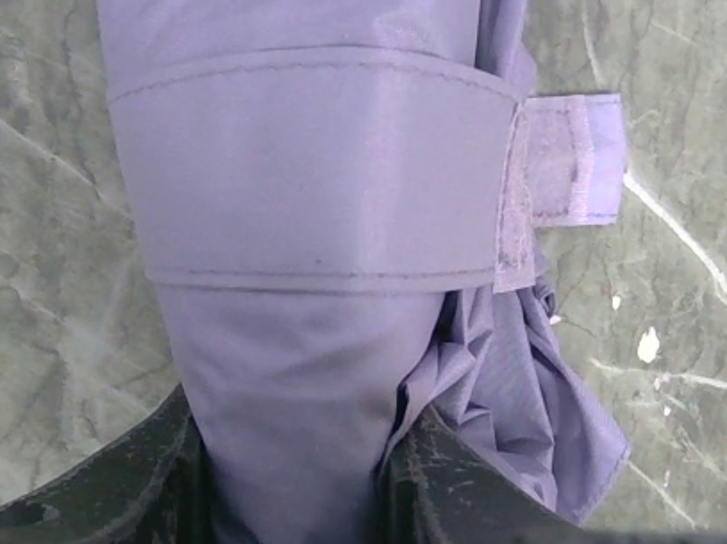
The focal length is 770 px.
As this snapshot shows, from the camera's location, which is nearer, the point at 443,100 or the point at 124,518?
the point at 124,518

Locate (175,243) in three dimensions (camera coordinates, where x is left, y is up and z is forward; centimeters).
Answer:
(2.4, 0.4, 9.9)

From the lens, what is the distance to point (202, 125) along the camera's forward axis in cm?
9.5

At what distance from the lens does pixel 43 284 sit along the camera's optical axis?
0.144 meters

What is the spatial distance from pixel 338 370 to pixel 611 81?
0.116 meters

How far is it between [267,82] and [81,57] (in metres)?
0.065

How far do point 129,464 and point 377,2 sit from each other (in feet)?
0.204

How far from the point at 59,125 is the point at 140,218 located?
4.8 cm

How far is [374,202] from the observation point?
9.3 cm

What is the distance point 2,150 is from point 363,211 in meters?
0.081

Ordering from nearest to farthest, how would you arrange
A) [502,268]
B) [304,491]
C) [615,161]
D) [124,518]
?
1. [124,518]
2. [304,491]
3. [502,268]
4. [615,161]

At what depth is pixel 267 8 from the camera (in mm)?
93

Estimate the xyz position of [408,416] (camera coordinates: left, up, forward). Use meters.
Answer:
(-0.006, -0.019, 0.104)

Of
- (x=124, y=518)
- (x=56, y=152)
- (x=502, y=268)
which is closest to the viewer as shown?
(x=124, y=518)

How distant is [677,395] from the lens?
0.640 feet

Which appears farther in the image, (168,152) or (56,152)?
(56,152)

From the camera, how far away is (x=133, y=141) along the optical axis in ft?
0.339

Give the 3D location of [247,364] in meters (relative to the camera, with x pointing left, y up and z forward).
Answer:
(0.014, -0.012, 0.095)

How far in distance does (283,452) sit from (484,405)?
0.066 meters

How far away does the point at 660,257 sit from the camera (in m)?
0.188

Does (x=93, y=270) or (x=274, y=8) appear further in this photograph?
(x=93, y=270)

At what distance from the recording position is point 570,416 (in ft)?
0.485

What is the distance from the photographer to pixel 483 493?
0.276 feet
